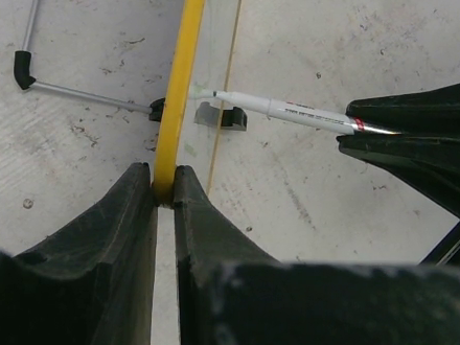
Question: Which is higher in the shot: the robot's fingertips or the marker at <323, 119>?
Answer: the marker at <323, 119>

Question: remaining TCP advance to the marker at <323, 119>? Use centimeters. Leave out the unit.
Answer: 7.1

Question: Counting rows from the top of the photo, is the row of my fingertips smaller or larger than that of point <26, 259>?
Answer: smaller

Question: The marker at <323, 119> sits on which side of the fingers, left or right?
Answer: right

